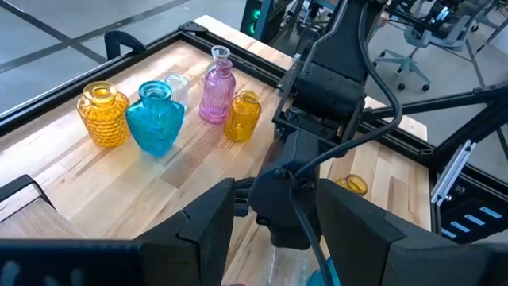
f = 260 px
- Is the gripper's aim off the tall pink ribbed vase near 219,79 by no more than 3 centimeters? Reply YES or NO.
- NO
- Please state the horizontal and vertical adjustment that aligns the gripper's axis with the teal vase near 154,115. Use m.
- Go 0.162 meters to the left and 0.034 meters down.
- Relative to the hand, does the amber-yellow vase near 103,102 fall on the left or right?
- Left.
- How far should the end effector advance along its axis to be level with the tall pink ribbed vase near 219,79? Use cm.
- Looks like 39.7 centimeters.
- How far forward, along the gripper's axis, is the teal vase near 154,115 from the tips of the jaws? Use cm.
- About 27.7 centimeters, forward only.
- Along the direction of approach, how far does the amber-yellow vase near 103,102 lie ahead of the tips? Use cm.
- 28.3 centimeters more.
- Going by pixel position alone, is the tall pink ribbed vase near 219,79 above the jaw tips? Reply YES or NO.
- YES.
